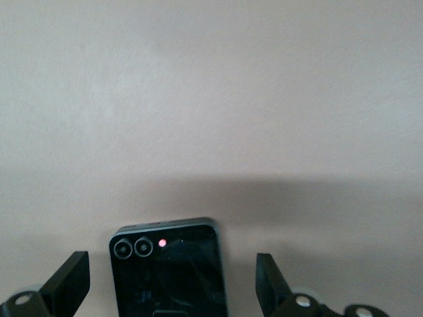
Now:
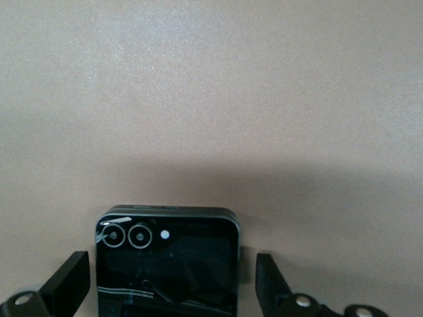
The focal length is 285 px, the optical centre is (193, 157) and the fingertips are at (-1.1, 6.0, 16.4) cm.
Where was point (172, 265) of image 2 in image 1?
[171, 266]
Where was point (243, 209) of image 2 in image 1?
[228, 215]
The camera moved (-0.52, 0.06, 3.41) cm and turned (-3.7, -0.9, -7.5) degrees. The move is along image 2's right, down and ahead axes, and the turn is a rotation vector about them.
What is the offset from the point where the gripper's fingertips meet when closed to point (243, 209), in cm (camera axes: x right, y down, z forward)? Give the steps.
Match in image 1: (228, 215)
Lens distortion: small
Corrected for the turn = (228, 215) rotated by (3.7, 0.9, 7.5) degrees = (226, 200)
Parallax in x = 226 − 243 = -17 px
Pixels from centre = 226 − 193 = 33 px
Depth = (focal length × move right − pixels from centre × move ahead) / parallax = (285 × (-0.52) − 33 × 3.41) / (-17) = (-148.2 − 112.53) / (-17) = -260.73 / (-17) = 15.3 cm
Right of the camera = (x − centre x) × depth / focal length = (243 − 193) × 15.3 / 285 = 2.7 cm
Down from the camera = (y − centre y) × depth / focal length = (209 − 157) × 15.3 / 285 = 2.8 cm
From the fingertips = (right, down, depth) − fingertips = (2.7, 2.8, 15.3) − (-1.1, 6.0, 16.4) = (3.8, -3.2, -1.1) cm
Between the fingers? no
